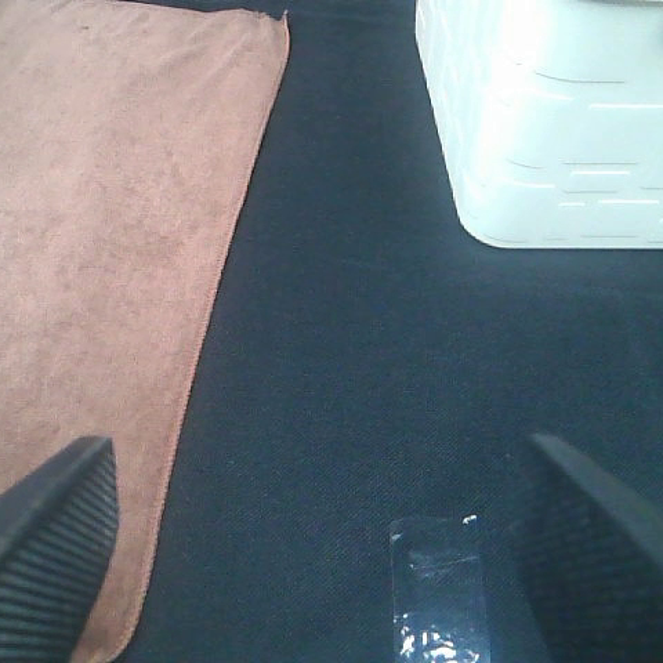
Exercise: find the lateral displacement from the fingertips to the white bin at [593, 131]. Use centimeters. Right 16.8 cm
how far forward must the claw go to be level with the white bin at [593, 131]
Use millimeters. Approx. 310 mm
